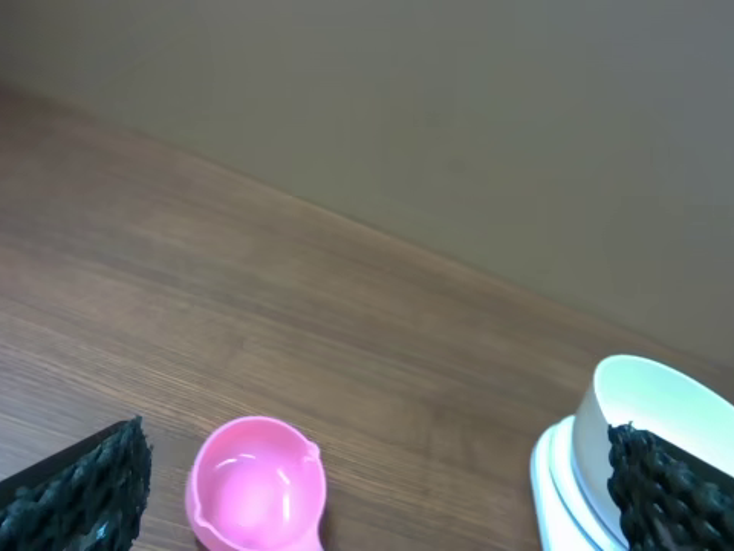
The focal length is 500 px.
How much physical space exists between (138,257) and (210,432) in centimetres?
18.9

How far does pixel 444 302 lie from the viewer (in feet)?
1.799

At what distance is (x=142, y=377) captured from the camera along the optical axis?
340 millimetres

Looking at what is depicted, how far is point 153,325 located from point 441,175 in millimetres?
367

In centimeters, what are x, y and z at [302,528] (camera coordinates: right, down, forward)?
(-3.4, 13.5, 26.5)

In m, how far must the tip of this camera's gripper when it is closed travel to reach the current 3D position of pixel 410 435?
0.295

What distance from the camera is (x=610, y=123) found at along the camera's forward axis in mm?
535

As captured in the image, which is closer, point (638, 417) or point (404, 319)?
point (638, 417)

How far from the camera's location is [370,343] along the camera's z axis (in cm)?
44.9

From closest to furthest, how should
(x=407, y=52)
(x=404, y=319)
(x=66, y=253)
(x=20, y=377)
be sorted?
(x=20, y=377), (x=66, y=253), (x=404, y=319), (x=407, y=52)

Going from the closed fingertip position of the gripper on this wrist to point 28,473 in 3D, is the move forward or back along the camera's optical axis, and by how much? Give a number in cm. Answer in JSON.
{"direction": "back", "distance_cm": 2.2}

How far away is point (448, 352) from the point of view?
1.565 feet

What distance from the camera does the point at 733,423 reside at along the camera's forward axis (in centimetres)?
36.2

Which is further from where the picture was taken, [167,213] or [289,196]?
[289,196]

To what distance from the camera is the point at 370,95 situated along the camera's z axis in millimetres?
566

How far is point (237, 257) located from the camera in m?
0.486

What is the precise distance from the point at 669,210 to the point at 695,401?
28.3cm

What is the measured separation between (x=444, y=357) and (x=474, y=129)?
0.881ft

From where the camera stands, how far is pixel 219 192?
58.0 centimetres

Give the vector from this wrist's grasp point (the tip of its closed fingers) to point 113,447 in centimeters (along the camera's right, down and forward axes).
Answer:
(-4.7, -0.5, -0.9)

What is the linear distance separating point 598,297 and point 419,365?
1.074 feet

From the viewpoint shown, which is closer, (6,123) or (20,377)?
(20,377)

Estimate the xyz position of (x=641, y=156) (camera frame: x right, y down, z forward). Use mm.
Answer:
(312, -135, 546)

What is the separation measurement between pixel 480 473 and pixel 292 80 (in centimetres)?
45.7

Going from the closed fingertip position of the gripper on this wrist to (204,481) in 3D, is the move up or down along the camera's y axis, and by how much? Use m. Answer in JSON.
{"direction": "down", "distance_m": 0.075}

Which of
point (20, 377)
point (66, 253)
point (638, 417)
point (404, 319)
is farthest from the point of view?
point (404, 319)

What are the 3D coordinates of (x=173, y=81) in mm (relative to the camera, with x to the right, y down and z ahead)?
(-227, -228, 594)
